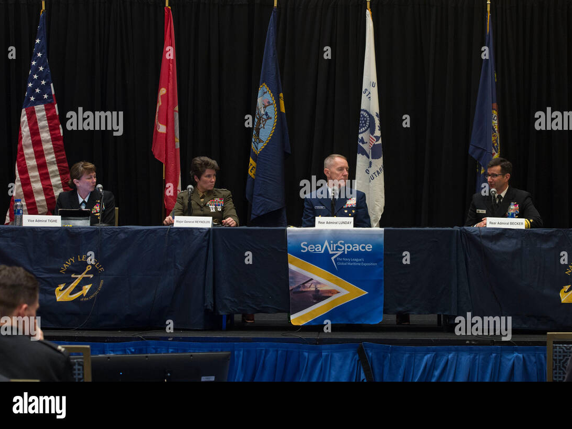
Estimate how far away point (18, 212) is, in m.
5.268
